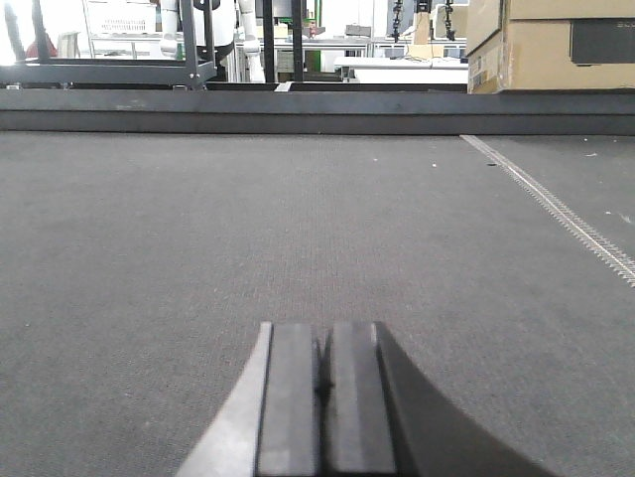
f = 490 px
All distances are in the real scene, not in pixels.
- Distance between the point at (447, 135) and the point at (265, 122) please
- 35.8 cm
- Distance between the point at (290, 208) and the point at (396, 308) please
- 24.5 cm
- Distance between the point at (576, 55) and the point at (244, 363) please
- 86.1 cm
